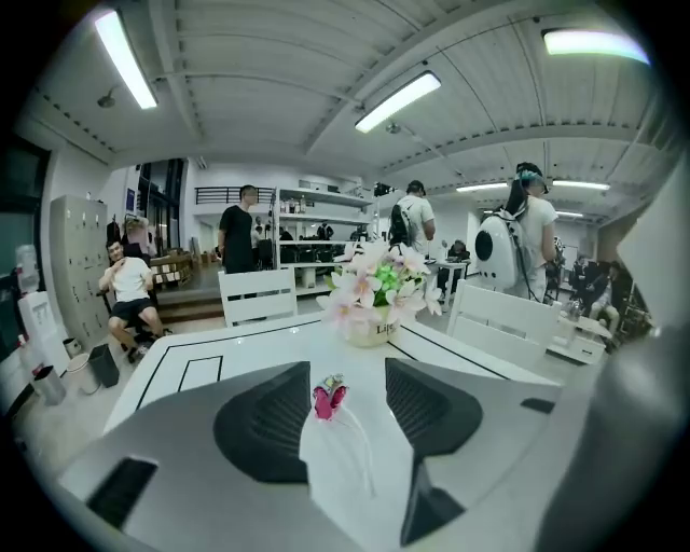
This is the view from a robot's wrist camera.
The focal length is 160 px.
(1) How far from the camera would you say point 206,194 is? [meters]
Solution: 5.245
(2) What distance separates the pink wrapper at 327,399 from the camera? [meters]
Solution: 0.139
(3) Which one is closer to the lens, point 422,159 or point 226,374, in this image?
Solution: point 226,374
(4) Distance of point 375,284 from the lens? [meters]
Solution: 0.228
